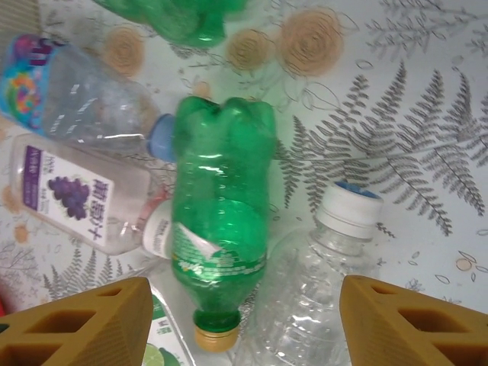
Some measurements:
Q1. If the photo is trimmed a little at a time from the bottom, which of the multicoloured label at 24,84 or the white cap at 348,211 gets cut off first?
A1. the white cap

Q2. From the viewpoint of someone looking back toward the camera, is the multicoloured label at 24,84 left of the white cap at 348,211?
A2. no

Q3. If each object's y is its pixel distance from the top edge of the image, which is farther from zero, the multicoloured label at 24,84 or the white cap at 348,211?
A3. the white cap

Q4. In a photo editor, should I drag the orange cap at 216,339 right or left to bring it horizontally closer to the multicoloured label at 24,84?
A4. left

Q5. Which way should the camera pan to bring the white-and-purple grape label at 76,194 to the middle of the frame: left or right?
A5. left

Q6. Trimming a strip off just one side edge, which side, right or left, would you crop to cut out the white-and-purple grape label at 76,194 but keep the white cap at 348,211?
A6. left

